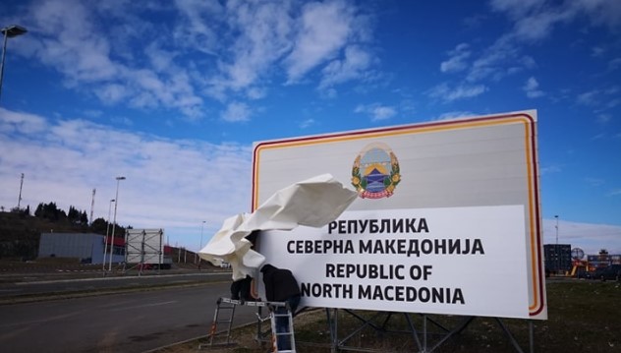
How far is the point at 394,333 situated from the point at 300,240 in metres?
3.36

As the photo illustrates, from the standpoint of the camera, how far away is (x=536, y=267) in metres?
7.70

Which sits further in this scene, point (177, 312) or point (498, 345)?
point (177, 312)

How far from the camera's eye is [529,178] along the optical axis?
8000 millimetres

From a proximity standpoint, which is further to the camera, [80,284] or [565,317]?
[80,284]

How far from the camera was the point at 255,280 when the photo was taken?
10.1m

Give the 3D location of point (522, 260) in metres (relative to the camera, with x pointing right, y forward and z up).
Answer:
(3.37, 7.81, -1.33)

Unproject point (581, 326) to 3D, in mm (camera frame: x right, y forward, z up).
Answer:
(6719, 12164, -3732)

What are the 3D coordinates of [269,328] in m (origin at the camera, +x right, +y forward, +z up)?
(-0.97, 11.63, -3.62)

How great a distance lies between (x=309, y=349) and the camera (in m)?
9.51

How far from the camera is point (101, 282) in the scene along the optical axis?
3177 cm

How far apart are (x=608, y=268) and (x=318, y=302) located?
48.4m

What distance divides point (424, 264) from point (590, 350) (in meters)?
3.76

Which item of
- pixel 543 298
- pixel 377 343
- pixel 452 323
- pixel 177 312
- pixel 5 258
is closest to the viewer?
pixel 543 298

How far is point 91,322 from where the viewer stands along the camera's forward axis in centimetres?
1362

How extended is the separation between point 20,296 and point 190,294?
7.32m

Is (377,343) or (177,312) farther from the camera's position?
(177,312)

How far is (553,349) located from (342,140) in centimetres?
569

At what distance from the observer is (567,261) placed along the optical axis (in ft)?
200

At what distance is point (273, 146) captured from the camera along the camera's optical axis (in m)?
10.5

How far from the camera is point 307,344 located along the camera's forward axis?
9609mm

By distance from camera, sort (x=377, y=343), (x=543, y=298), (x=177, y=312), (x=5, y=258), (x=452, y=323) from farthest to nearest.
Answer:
1. (x=5, y=258)
2. (x=177, y=312)
3. (x=452, y=323)
4. (x=377, y=343)
5. (x=543, y=298)

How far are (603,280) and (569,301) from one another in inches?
1256
